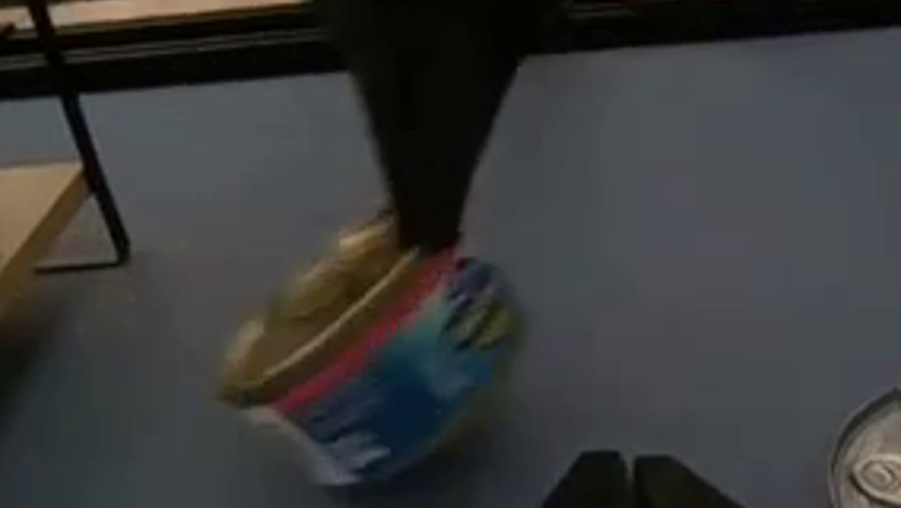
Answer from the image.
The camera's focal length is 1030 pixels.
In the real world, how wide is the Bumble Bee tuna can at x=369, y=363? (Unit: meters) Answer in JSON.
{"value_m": 0.069}
